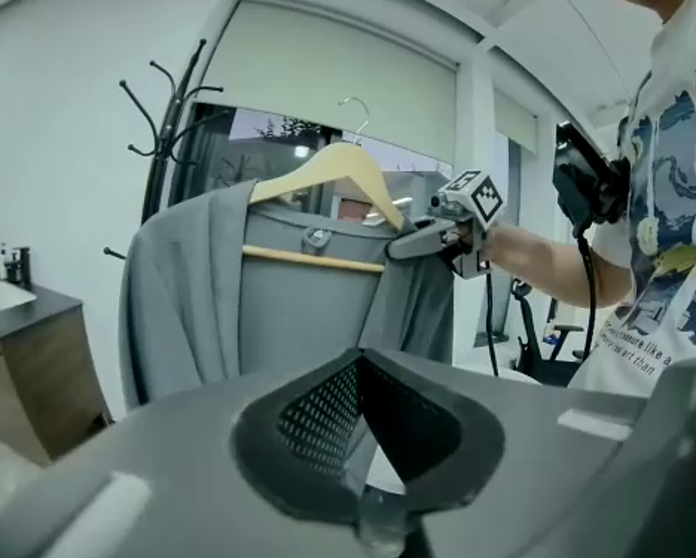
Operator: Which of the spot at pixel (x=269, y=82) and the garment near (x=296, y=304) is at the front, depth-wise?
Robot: The garment near (x=296, y=304).
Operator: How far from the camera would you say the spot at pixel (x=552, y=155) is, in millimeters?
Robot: 1273 millimeters.
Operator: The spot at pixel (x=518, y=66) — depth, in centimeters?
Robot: 95.9 centimeters.
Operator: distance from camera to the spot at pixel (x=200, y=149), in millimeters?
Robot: 920 millimeters.
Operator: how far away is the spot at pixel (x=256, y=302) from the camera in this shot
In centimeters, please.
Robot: 25.3 centimeters.
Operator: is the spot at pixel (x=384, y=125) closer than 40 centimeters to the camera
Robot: No.
